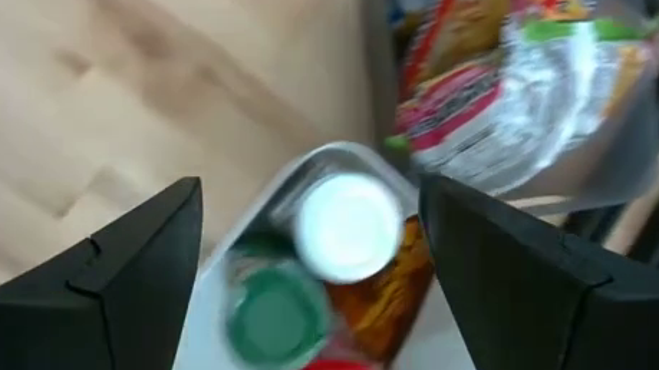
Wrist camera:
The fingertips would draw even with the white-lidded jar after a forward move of 3.0 inches.
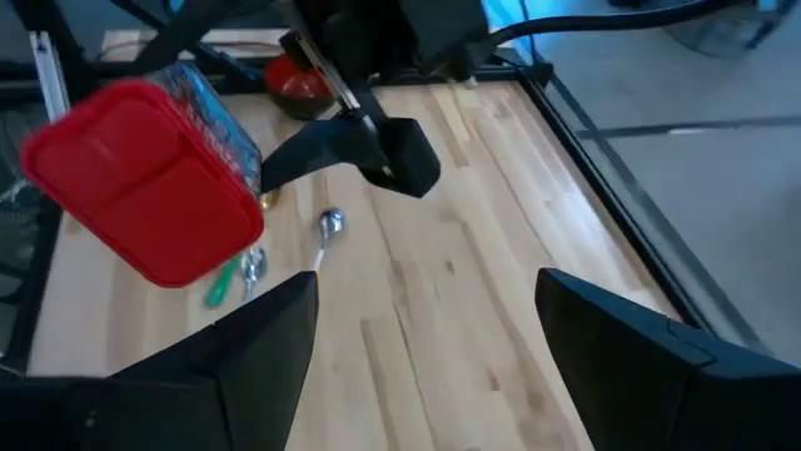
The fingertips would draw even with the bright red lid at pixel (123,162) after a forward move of 1.1 inches.
